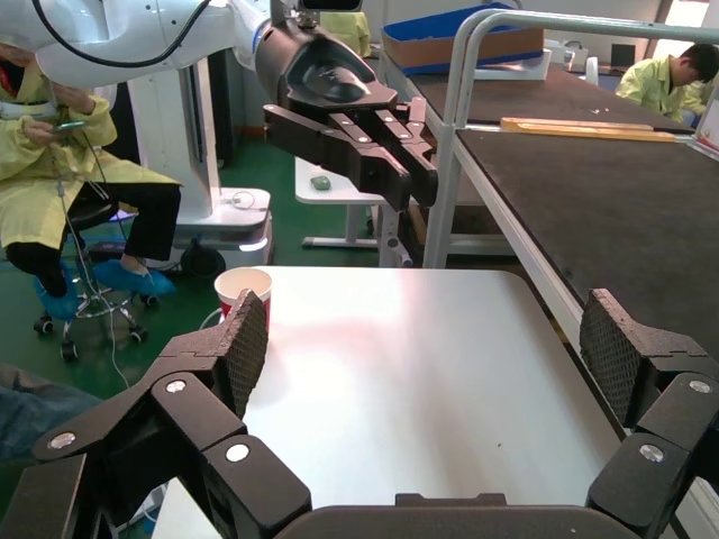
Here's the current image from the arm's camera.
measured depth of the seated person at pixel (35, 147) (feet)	5.1
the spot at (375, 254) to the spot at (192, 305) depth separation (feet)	1.3
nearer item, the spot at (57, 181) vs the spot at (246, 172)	spot at (57, 181)
